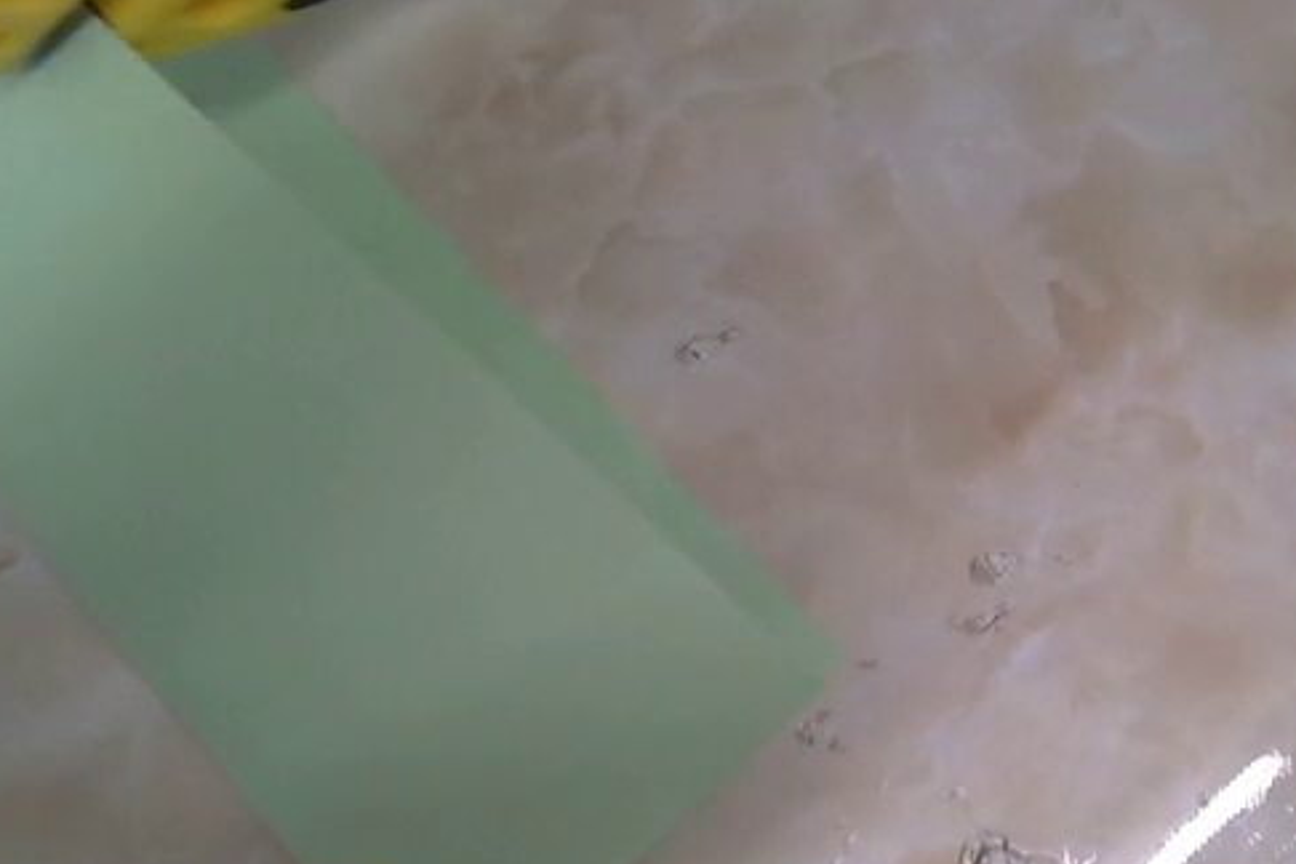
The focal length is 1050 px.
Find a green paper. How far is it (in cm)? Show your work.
Position in the image: (468, 657)
Opposite edges: (81, 601), (425, 289)
Span in pixels = √((425 - 81)² + (601 - 289)²) = 464 px
Actual span ≈ 8.8 cm
Distance = focal length × actual span / span in pixels = 1050 × 8.8 / 464 = 19.9 cm
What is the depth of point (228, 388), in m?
0.204
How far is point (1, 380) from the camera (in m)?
0.203
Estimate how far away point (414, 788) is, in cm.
19.2
